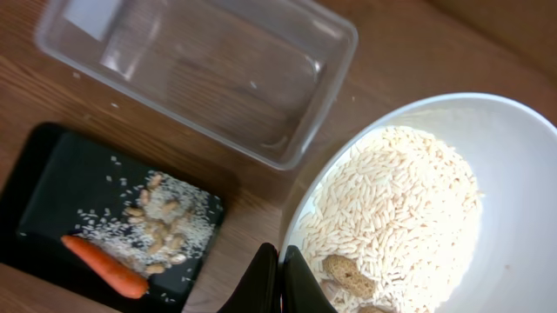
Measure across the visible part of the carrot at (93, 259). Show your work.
True size ≈ 13.8 cm
Opposite edges: (61, 238), (143, 293)
Size in the image = sqrt((143 - 61)^2 + (293 - 238)^2) = 99 px
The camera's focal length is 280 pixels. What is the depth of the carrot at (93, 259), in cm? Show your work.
Depth = focal length * true size / size in the image = 280 * 13.8 / 99 = 39.0 cm
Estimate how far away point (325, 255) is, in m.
0.13
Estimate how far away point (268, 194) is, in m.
0.41
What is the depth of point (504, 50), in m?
0.43
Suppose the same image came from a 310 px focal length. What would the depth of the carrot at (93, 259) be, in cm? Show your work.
Depth = focal length * true size / size in the image = 310 * 13.8 / 99 = 43.2 cm
